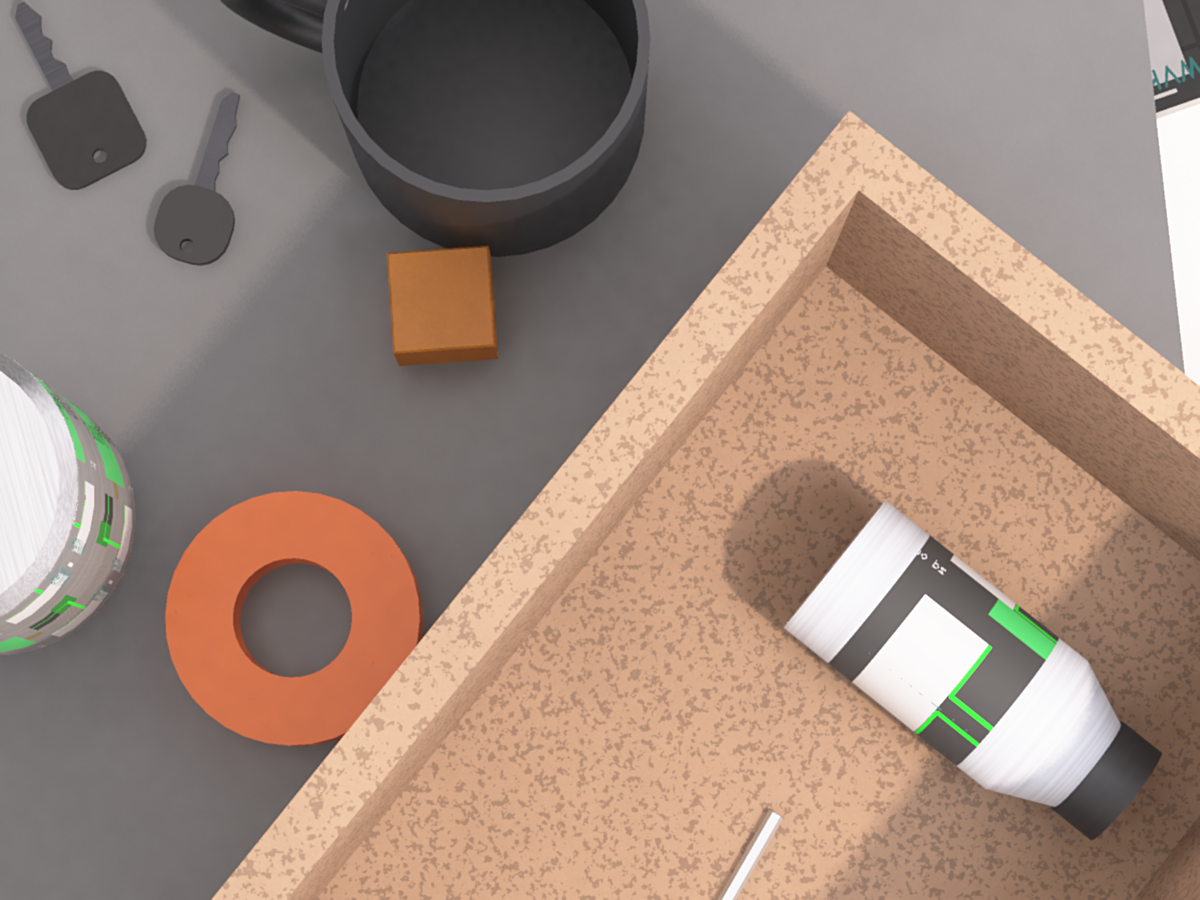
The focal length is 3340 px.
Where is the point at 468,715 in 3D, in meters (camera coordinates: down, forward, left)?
(0.072, 0.909, 0.036)

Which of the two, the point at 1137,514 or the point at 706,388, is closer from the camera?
the point at 706,388

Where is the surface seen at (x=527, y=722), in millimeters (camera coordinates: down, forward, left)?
(74, 909, 20)

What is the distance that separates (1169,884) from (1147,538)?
0.325 feet

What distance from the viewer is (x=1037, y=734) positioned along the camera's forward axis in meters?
0.866

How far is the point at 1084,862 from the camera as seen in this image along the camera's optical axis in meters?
0.905

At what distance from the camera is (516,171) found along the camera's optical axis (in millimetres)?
923

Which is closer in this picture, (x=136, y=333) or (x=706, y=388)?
(x=706, y=388)

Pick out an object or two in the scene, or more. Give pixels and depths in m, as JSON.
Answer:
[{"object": "key", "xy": [79, 116], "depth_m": 0.926}]

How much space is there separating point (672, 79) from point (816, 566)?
141 mm

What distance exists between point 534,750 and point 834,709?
8.2cm

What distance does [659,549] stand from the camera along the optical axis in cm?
91.4

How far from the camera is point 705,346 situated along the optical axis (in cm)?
80.2

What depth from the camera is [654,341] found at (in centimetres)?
92.3

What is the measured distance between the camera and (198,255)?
3.023 ft

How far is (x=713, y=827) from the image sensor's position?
906 mm

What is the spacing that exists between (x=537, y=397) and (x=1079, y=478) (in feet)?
0.493
